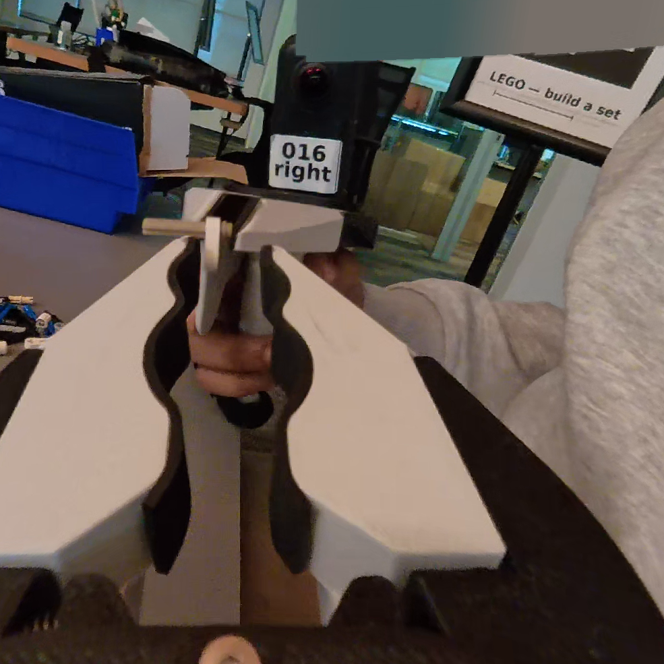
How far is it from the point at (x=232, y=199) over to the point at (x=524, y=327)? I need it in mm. About 248 millimeters apart.
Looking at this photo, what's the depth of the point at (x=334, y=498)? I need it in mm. The depth is 73 millimeters.
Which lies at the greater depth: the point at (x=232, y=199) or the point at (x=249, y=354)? The point at (x=249, y=354) is more distant.
